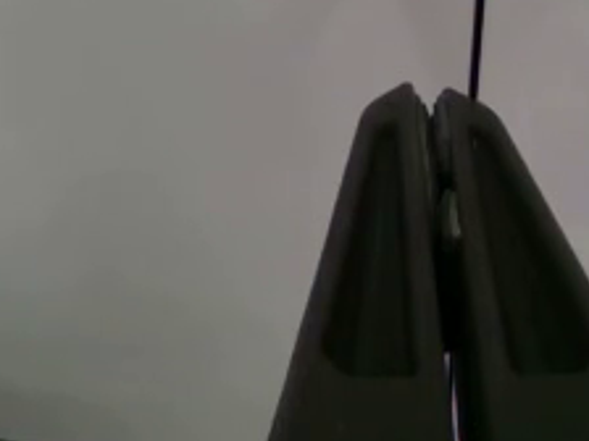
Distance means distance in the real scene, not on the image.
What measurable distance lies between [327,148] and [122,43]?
109mm

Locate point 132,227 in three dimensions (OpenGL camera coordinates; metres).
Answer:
(-0.091, -0.003, -0.500)

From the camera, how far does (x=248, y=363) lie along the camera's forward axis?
563 millimetres

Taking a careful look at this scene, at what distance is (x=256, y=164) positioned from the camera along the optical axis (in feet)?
1.44

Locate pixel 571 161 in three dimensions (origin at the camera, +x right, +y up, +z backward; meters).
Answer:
(0.126, 0.026, -0.383)

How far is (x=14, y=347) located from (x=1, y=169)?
177mm

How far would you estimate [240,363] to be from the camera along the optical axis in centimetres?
56.6

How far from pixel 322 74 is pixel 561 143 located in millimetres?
113

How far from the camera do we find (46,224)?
52.1 cm

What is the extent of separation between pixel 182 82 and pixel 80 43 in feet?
0.17

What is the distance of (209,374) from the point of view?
582mm

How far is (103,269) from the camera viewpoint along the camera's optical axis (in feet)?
1.75

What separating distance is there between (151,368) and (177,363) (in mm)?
22

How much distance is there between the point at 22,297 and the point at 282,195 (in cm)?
22.5

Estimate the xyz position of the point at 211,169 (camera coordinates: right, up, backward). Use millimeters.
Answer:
(-43, 26, -448)

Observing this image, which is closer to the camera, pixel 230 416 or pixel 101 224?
pixel 101 224

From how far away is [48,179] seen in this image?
0.49 meters

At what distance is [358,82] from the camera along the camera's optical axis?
0.39 m

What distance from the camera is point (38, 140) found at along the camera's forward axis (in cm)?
47.1
